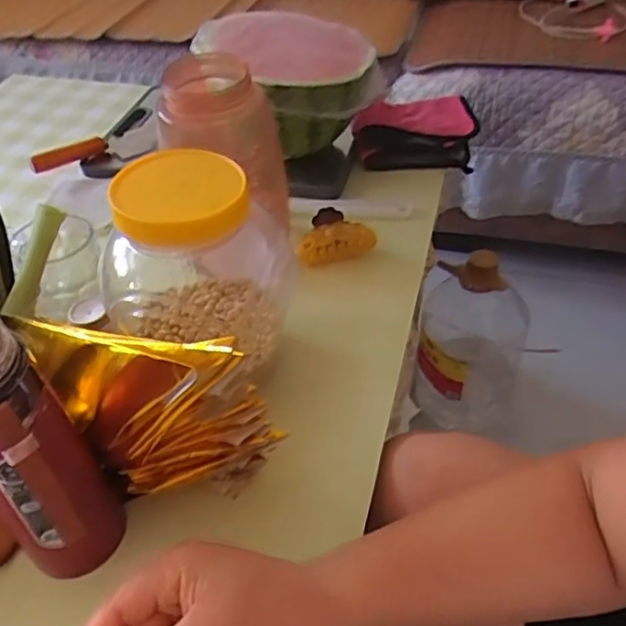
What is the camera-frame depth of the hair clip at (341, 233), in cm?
65.6
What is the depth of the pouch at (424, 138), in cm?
81.6
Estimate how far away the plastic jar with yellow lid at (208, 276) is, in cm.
47.6
